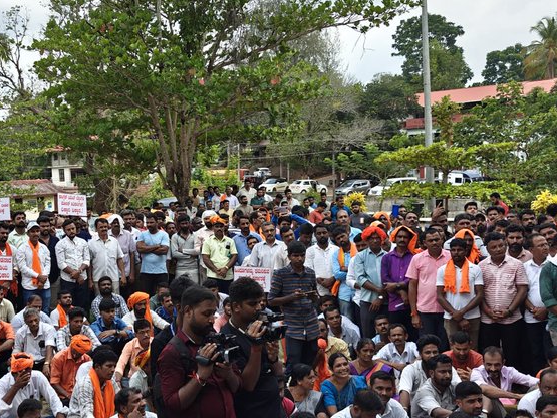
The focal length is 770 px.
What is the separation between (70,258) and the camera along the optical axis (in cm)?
1032

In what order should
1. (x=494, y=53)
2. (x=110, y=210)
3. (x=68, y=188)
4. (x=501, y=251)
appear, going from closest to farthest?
1. (x=501, y=251)
2. (x=110, y=210)
3. (x=68, y=188)
4. (x=494, y=53)

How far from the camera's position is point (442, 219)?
1145cm

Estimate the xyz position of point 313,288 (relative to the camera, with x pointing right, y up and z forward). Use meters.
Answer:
(0.37, -0.87, 8.45)

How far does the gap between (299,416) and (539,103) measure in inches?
627

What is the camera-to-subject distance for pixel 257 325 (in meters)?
4.23

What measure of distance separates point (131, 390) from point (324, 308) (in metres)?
3.11

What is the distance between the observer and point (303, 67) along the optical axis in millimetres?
15646

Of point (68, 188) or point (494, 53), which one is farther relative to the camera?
point (494, 53)

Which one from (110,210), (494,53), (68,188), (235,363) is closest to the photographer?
(235,363)

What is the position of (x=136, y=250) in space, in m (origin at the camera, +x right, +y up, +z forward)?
(-2.16, -0.64, 11.52)

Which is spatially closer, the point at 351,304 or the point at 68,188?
the point at 351,304

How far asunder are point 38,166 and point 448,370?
1793cm

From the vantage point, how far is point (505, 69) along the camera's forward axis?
76426 mm

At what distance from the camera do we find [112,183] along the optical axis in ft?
77.6

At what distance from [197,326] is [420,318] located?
5306mm

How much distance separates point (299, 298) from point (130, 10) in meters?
8.25

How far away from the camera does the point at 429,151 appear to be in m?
15.2

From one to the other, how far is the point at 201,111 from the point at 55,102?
3.19 metres

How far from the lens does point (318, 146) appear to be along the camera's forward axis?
38.8 meters

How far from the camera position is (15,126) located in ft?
62.2

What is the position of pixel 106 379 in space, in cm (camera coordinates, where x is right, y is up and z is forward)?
(-160, -158, 696)

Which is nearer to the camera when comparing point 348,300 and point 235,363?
point 235,363
